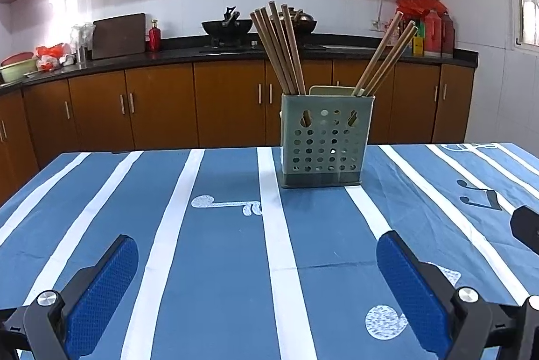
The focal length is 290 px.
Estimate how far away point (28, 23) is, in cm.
162.6
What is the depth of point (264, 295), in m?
0.246
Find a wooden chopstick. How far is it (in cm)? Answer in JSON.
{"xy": [257, 18], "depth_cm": 30.9}
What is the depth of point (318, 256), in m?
0.293
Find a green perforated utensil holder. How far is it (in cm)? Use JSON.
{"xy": [327, 124], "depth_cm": 39.5}
